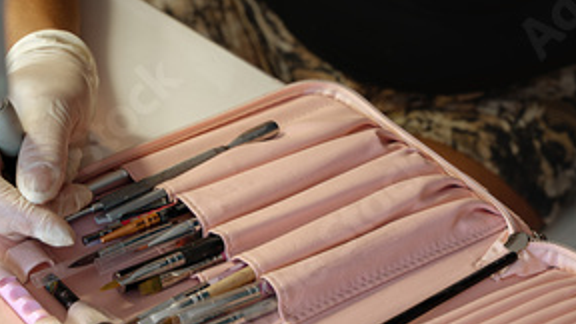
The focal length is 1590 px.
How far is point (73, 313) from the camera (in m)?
0.81
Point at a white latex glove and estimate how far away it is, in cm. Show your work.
Position in the image: (47, 141)
Endpoints: (27, 235), (61, 33)
Span in the image = sqrt((61 - 27)**2 + (235 - 33)**2) = 205 px
Physical span ~ 11.5 cm
Depth = focal length * physical span / span in the image = 1590 * 11.5 / 205 = 89.2 cm
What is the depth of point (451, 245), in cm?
87.7
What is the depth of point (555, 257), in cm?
86.4
